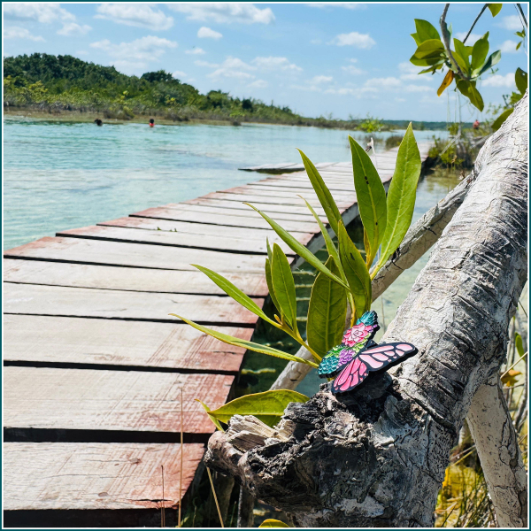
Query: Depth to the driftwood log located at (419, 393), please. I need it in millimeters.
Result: Estimated at 556 mm.
